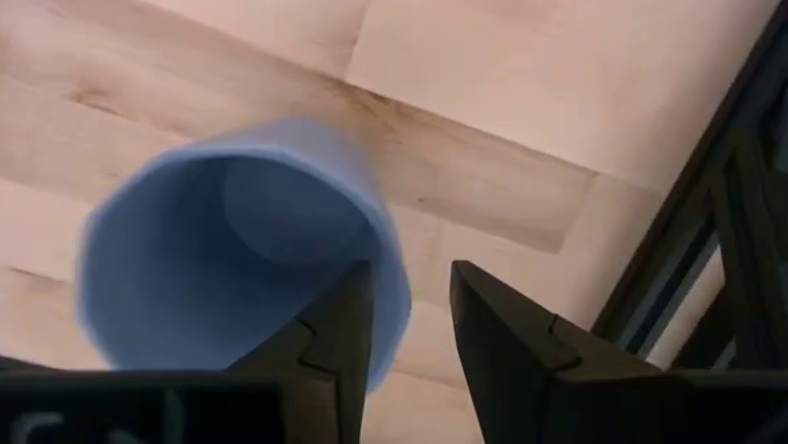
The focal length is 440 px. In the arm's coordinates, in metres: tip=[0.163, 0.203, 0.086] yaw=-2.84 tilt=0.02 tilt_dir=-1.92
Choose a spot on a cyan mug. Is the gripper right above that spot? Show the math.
Cyan mug: pixel (226, 234)
Where the gripper would land: (396, 167)
Error right in the image ≈ -0.078 m
Error up in the image ≈ -0.029 m
Image right, in the arm's axes = (cos(yaw), sin(yaw)) = (cos(-2.84), sin(-2.84)) = (-0.955, -0.297)
Image up, in the arm's axes = (-sin(yaw), cos(yaw)) = (0.297, -0.955)
Move = error right × image right + error up × image up = -0.078 × (-0.955, -0.297) + (-0.029) × (0.297, -0.955) = (0.066, 0.051) m
New position = tip + move = (0.163, 0.203) + (0.066, 0.051) = (0.229, 0.254) m
Length of the move = √(0.066² + 0.051²) = 0.083 m
Lined up (within 0.02 m)? 0.083 ≥ 0.02, so no
